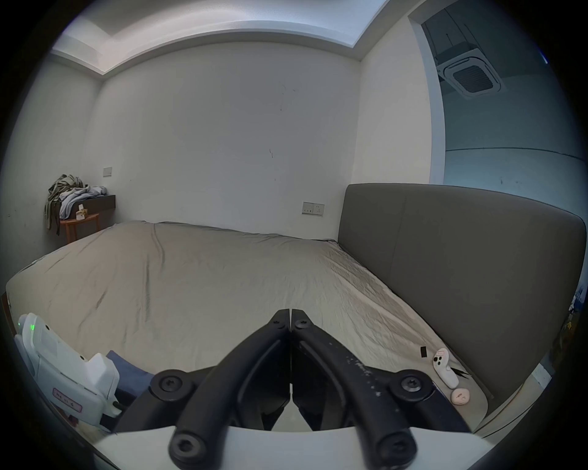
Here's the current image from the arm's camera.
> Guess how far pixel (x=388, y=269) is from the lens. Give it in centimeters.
73.8 cm
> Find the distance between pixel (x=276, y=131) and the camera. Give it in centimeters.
121.2 cm
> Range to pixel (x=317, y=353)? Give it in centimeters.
6.3 cm
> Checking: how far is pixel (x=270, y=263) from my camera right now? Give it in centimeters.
88.7 cm
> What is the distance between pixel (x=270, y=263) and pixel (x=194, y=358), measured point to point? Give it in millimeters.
621 mm
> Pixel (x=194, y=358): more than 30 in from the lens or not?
Nope
